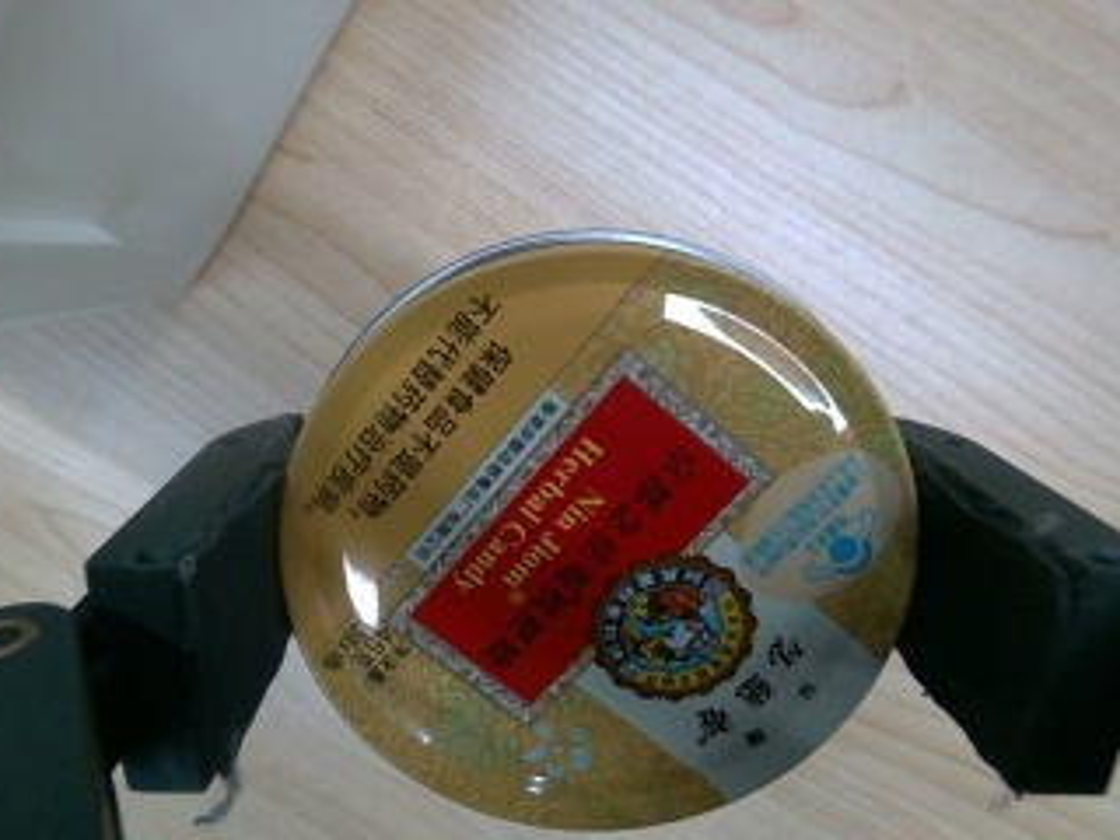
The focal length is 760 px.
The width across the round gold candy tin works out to 6.7 cm.
